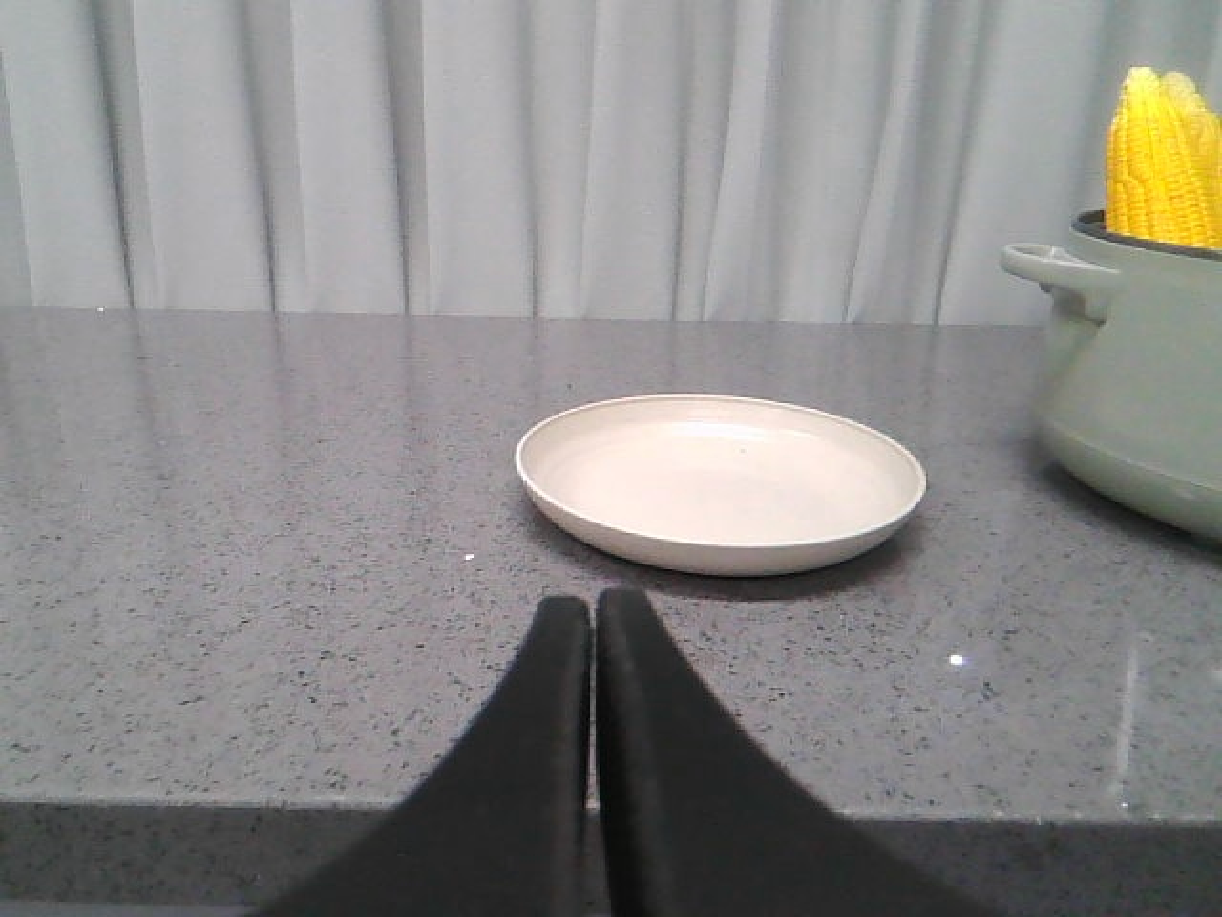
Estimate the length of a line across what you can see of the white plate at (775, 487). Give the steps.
Physical span ≈ 18.7 cm
Edge pixels: (521, 475), (921, 495)
Apparent span = √((921 − 521)² + (495 − 475)²) = 400 px
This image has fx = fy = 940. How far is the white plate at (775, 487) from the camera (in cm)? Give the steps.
Depth = focal length × physical span ÷ apparent span = 940 × 18.7 ÷ 400 = 43.9 cm
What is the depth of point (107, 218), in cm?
86.4
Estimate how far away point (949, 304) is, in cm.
87.2
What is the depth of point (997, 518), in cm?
46.6
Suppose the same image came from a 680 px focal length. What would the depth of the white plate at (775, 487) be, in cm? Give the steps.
Depth = focal length × physical span ÷ apparent span = 680 × 18.7 ÷ 400 = 31.8 cm
